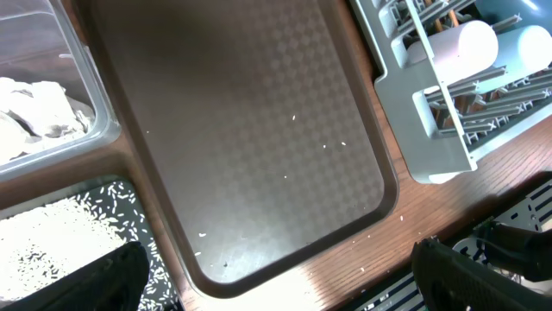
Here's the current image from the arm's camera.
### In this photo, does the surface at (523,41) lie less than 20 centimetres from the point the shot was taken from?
nope

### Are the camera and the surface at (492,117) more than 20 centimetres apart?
yep

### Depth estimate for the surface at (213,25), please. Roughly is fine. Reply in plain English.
34 centimetres.

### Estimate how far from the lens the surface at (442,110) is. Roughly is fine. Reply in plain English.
35 centimetres from the camera.

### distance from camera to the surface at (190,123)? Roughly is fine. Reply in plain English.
The depth is 33 centimetres.

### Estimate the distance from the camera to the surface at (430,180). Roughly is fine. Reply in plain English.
Depth: 39 centimetres.

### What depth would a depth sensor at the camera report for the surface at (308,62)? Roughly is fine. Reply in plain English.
38 centimetres from the camera.

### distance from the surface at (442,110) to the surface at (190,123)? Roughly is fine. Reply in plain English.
About 31 centimetres, straight-line.

